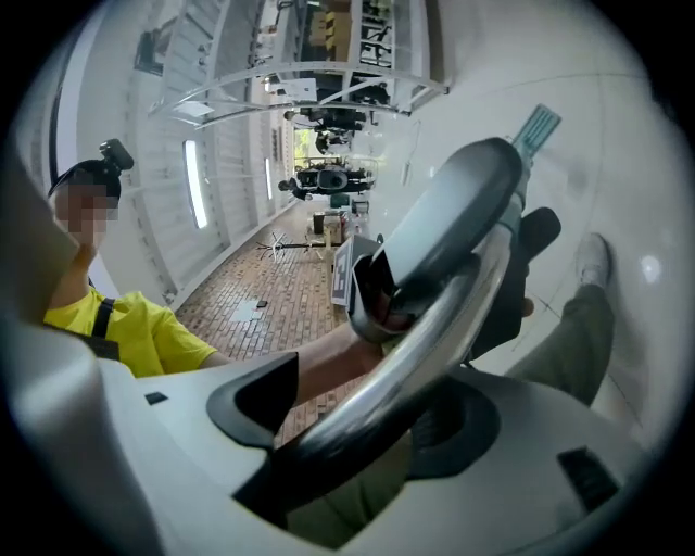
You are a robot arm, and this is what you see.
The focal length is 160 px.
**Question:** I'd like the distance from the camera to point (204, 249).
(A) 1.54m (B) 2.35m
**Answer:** B

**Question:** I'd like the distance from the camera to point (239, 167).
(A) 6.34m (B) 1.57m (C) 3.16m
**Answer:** C

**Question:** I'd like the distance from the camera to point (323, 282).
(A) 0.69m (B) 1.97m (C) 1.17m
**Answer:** B

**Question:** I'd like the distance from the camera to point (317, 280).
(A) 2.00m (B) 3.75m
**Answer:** A

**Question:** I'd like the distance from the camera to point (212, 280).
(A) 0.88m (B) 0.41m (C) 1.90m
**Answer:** C

